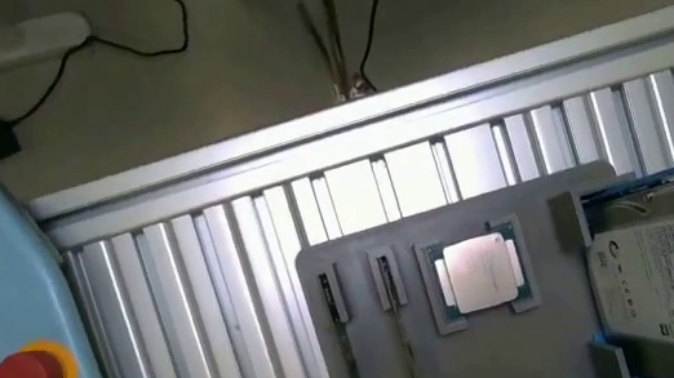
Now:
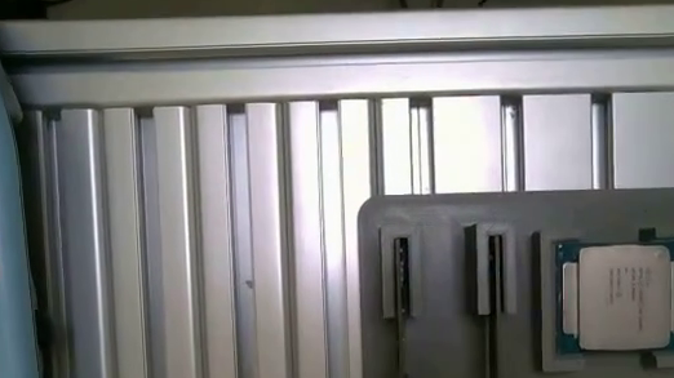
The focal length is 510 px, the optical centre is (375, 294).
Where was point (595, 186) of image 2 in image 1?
[449, 200]
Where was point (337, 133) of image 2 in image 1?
[268, 212]
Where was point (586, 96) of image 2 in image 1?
[426, 142]
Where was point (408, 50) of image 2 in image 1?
[300, 144]
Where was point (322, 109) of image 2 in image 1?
[254, 198]
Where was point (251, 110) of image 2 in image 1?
[207, 213]
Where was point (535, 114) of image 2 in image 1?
[395, 164]
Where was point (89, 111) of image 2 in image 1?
[101, 242]
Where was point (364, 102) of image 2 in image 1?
[280, 187]
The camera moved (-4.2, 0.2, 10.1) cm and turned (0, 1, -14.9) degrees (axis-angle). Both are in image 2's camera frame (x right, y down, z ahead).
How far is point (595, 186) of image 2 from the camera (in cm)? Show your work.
Match in image 1: (449, 200)
Lens distortion: small
With the camera's turn undone = (449, 200) rotated by (0, -1, 14.9) degrees = (462, 221)
Parallax in x = 462 - 595 = -133 px
Pixels from centre = 462 - 375 = 87 px
Depth = (focal length * move right - pixels from centre * move ahead) / parallax = (510 * (-4.2) - 87 * 10.1) / (-133) = (-2142 - 878.7) / (-133) = -3020.7 / (-133) = 22.7 cm
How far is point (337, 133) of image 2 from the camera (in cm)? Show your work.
Match in image 1: (268, 212)
Lens distortion: small
With the camera's turn undone = (268, 212) rotated by (0, -1, 14.9) degrees = (284, 186)
Parallax in x = 284 - 337 = -53 px
Pixels from centre = 284 - 375 = -91 px
Depth = (focal length * move right - pixels from centre * move ahead) / parallax = (510 * (-4.2) - (-91) * 10.1) / (-53) = (-2142 - (-919.1)) / (-53) = -1222.9 / (-53) = 23.1 cm
